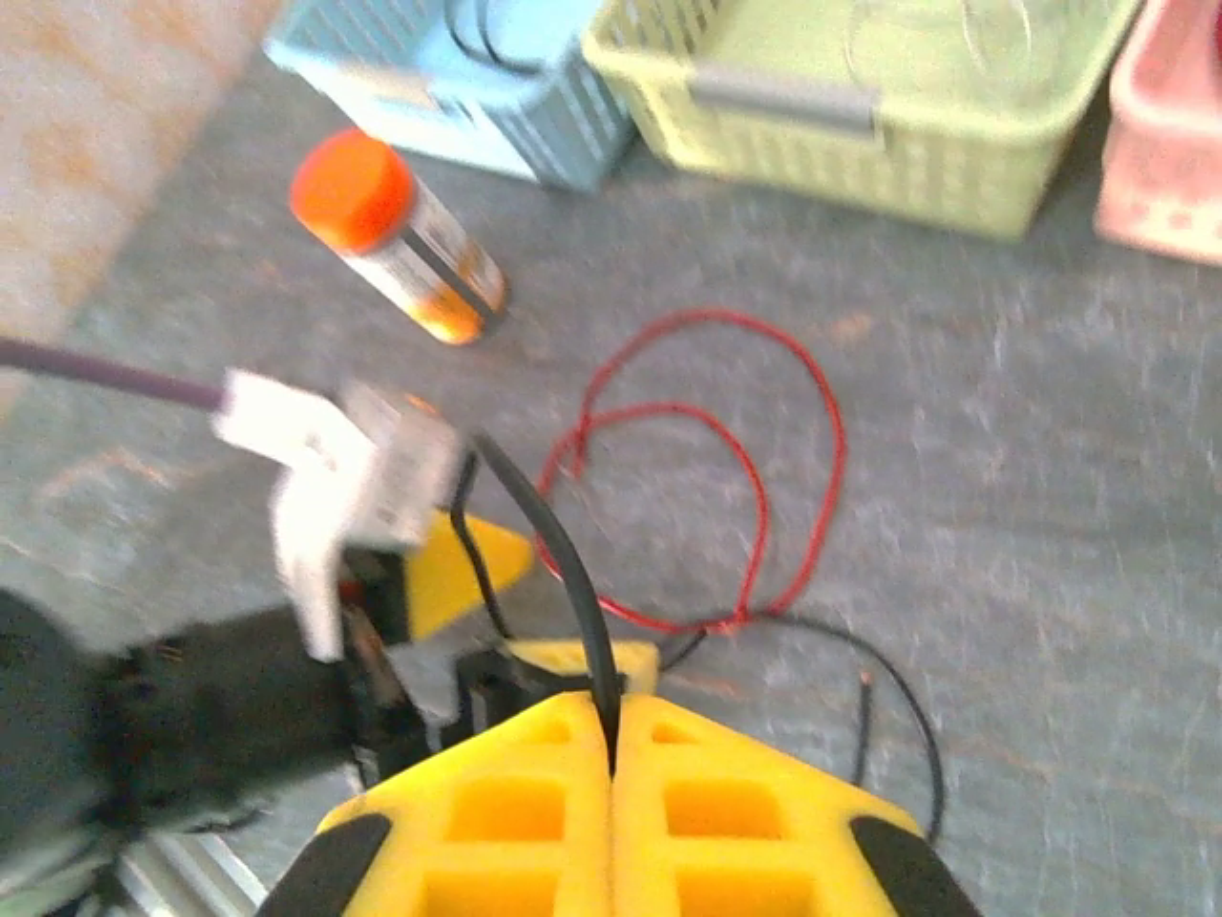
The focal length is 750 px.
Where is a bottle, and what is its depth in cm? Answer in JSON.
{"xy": [354, 195], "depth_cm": 32.0}
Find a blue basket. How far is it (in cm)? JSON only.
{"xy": [520, 109], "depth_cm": 34.2}
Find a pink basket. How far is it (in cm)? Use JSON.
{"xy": [1159, 199], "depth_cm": 27.2}
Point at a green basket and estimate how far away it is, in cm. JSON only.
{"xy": [739, 86], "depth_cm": 29.5}
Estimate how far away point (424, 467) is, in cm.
21.3
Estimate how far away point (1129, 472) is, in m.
0.278
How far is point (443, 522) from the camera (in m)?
0.307
